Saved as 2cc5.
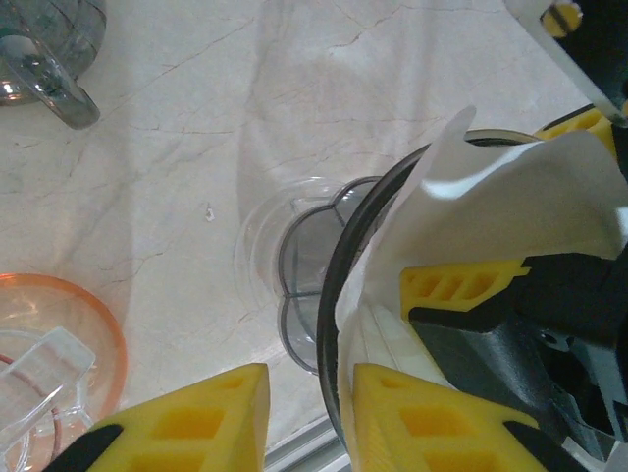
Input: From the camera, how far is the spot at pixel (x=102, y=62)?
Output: 22.2 centimeters
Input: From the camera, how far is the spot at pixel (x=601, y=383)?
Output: 8.0 centimeters
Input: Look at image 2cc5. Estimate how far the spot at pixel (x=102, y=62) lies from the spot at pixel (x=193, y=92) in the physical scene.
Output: 5.3 centimeters
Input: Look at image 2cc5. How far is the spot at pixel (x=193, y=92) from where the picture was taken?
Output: 23.9 centimeters
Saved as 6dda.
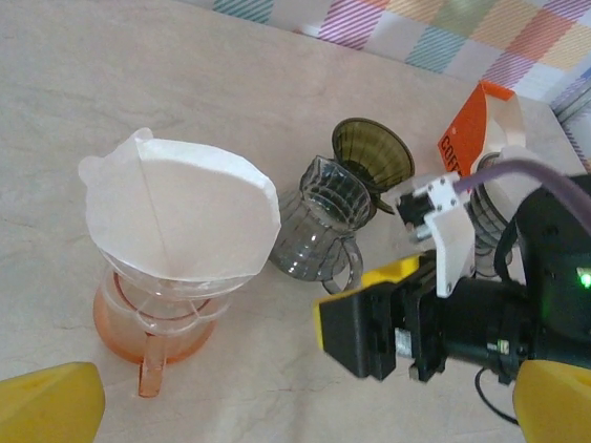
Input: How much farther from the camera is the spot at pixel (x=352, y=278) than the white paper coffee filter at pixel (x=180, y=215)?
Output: 12.9 centimeters
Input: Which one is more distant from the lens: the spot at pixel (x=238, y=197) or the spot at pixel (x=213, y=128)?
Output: the spot at pixel (x=213, y=128)
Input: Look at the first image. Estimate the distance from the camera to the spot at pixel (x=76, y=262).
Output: 22.3 centimeters
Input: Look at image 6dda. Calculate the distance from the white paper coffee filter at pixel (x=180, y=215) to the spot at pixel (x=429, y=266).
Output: 16.9 centimeters
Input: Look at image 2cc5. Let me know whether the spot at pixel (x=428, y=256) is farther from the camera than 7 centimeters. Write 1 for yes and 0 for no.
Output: 1
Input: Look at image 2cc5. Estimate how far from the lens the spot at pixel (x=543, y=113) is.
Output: 32.5 centimeters
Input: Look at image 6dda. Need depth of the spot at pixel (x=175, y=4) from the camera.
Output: 60.6 centimeters
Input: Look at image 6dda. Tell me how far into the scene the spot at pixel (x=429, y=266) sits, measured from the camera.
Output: 28.2 centimeters
